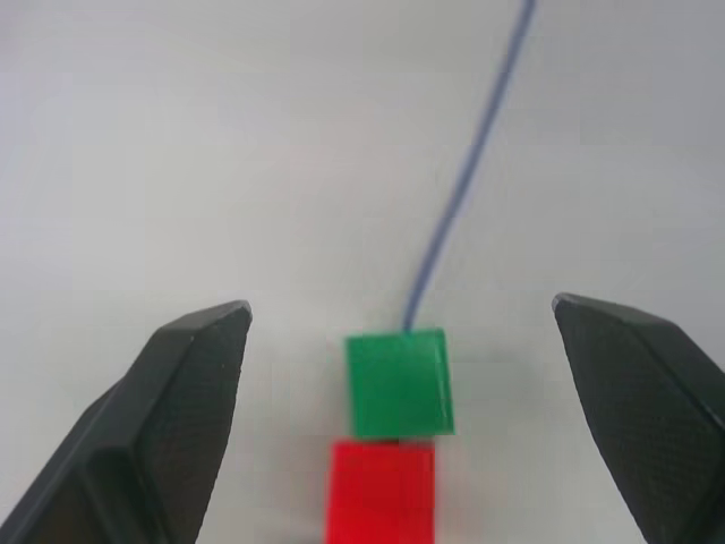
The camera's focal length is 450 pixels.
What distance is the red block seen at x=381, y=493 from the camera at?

Roughly 4.2 in.

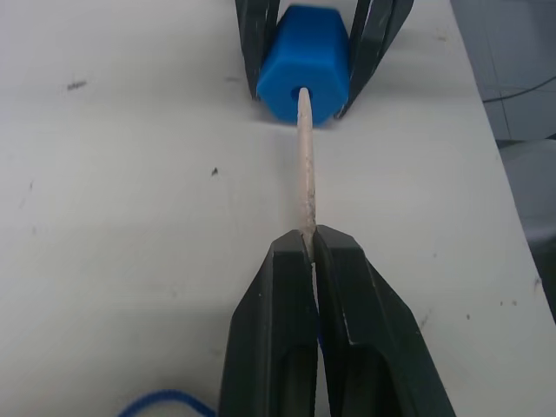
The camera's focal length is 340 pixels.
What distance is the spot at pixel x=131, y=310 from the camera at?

Roughly 4.1 in.

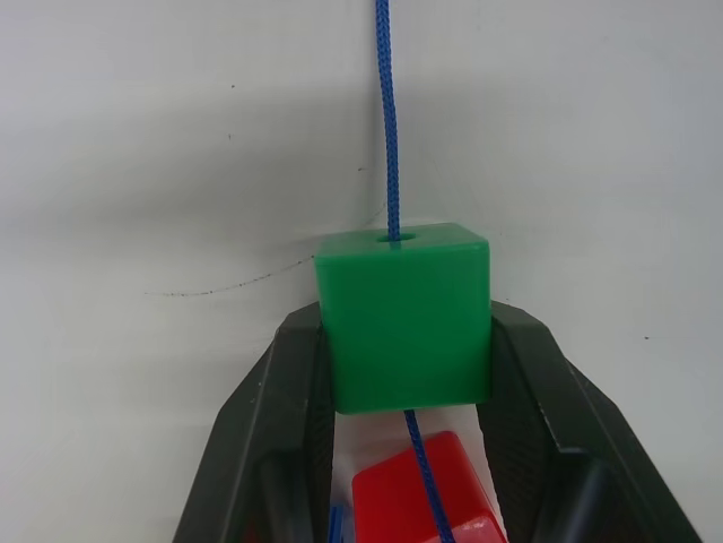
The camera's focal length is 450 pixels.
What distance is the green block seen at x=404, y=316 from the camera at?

Roughly 3.0 in.

